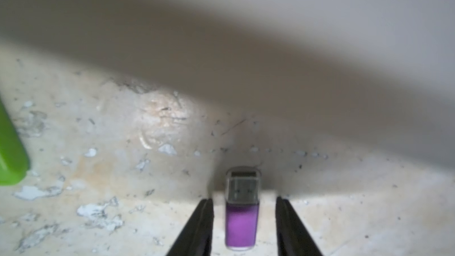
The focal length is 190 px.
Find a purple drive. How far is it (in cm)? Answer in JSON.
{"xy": [242, 191], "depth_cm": 9.0}
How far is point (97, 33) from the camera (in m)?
0.066
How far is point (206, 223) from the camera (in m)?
0.085
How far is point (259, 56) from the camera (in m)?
0.071
